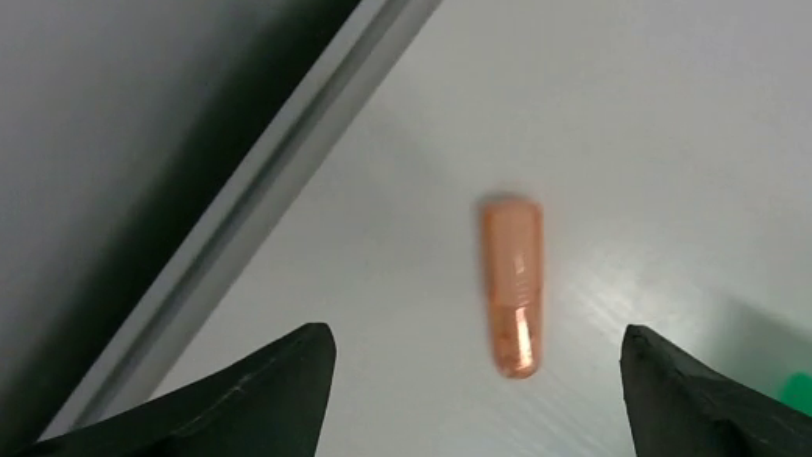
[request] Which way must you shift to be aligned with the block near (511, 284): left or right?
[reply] right
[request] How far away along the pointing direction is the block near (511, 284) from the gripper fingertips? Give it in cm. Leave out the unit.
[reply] 9.4
